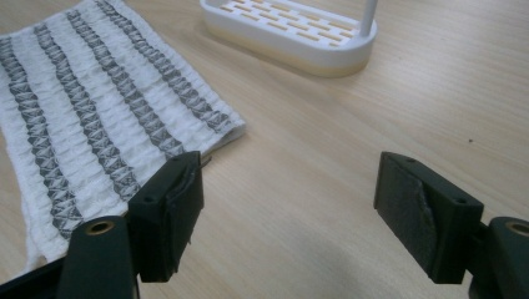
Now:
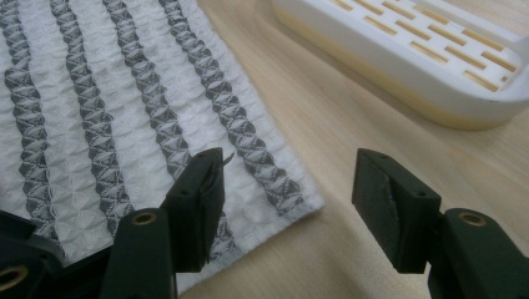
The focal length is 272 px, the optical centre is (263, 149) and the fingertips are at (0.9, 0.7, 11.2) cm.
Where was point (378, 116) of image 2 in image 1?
[282, 78]
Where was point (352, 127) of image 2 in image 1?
[264, 86]
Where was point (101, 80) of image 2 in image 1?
[85, 81]
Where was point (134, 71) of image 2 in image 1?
[109, 73]
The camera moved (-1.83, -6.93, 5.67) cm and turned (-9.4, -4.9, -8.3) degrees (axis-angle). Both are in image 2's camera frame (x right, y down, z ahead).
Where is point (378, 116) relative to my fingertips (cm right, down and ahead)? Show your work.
Same point in image 1: (282, 78)
Lens distortion: small
Without the rotation = (282, 78) rotated by (9.4, 4.9, 8.3) degrees = (322, 32)
Parallax in y = 32 − 116 = -84 px
Pixels from centre = 32 − 149 = -117 px
Depth = (focal length × move down − pixels from centre × move ahead) / parallax = (272 × (-6.93) − (-117) × 5.67) / (-84) = (-1884.96 − (-663.39)) / (-84) = -1221.57 / (-84) = 14.5 cm
Right of the camera = (x − centre x) × depth / focal length = (378 − 263) × 14.5 / 272 = 6.1 cm
Down from the camera = (y − centre y) × depth / focal length = (116 − 149) × 14.5 / 272 = -1.8 cm
Offset = (right, down, depth) − fingertips = (6.1, -1.8, 14.5) − (0.9, 0.7, 11.2) = (5.2, -2.5, 3.3) cm
Between the fingers? no
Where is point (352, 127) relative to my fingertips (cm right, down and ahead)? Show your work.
Same point in image 1: (264, 86)
Lens distortion: small
Without the rotation = (264, 86) rotated by (9.4, 4.9, 8.3) degrees = (301, 39)
Parallax in y = 39 − 127 = -88 px
Pixels from centre = 39 − 149 = -110 px
Depth = (focal length × move down − pixels from centre × move ahead) / parallax = (272 × (-6.93) − (-110) × 5.67) / (-88) = (-1884.96 − (-623.7)) / (-88) = -1261.26 / (-88) = 14.3 cm
Right of the camera = (x − centre x) × depth / focal length = (352 − 263) × 14.3 / 272 = 4.7 cm
Down from the camera = (y − centre y) × depth / focal length = (127 − 149) × 14.3 / 272 = -1.2 cm
Offset = (right, down, depth) − fingertips = (4.7, -1.2, 14.3) − (0.9, 0.7, 11.2) = (3.8, -1.9, 3.1) cm
Between the fingers? no
